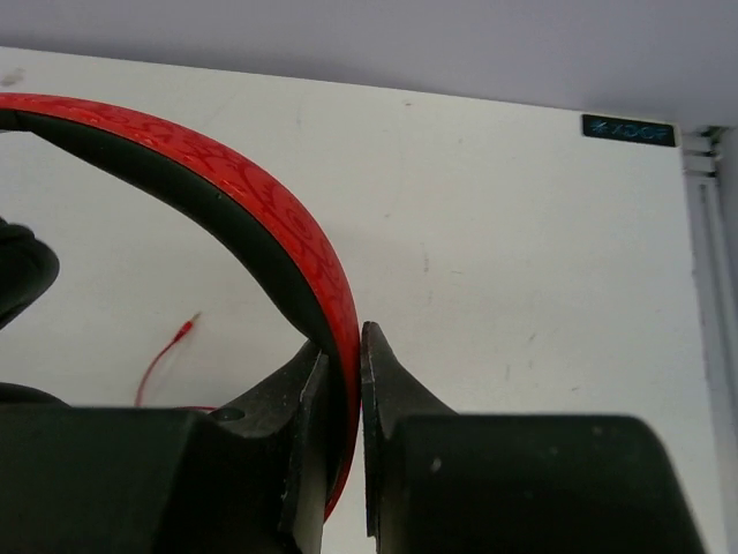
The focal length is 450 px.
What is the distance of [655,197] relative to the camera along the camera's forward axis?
0.496m

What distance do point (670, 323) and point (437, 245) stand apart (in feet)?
0.797

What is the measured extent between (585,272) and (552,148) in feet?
0.516

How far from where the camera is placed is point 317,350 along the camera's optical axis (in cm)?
12.2

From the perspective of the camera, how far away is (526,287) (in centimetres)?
46.0

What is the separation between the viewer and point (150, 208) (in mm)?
502

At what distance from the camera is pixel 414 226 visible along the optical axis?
488 mm

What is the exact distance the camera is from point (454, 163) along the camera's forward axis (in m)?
0.516

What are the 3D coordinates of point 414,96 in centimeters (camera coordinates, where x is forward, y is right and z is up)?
(55.2, 5.5, 23.0)

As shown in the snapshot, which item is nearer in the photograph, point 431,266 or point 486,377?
point 486,377

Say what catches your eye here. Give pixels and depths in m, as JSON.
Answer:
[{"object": "red-and-black headband", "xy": [235, 173], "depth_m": 0.103}]

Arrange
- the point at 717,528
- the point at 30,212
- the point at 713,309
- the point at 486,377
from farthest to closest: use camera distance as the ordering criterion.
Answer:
the point at 30,212 > the point at 713,309 > the point at 486,377 > the point at 717,528

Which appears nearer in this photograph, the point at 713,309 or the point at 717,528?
the point at 717,528

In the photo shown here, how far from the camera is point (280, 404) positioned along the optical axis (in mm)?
86

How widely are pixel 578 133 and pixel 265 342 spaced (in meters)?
0.429

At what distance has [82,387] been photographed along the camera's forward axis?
1.414ft

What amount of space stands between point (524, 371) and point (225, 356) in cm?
28.8

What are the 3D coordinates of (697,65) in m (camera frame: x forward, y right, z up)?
(0.468, 0.344, 0.229)
